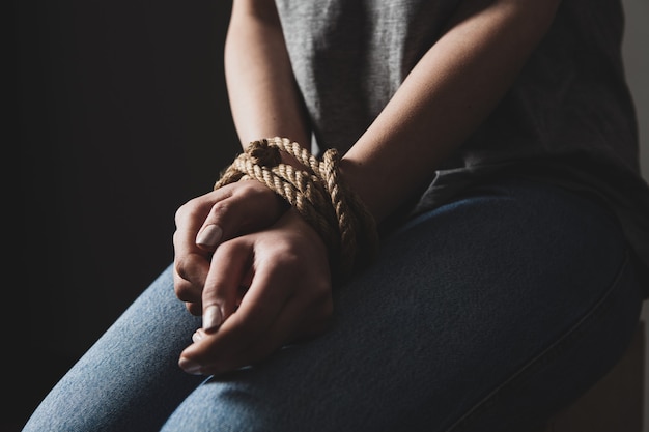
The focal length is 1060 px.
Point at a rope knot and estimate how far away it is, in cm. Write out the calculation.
Location: (312, 197)
Opposite edges: (250, 143), (374, 253)
Span in the image = √((374 − 250)² + (253 − 143)²) = 166 px
Real span ≈ 12.5 cm
Distance = focal length × real span / span in the image = 1060 × 12.5 / 166 = 79.8 cm
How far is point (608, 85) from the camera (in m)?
1.00
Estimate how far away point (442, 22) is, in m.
0.96
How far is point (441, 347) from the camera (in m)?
0.78
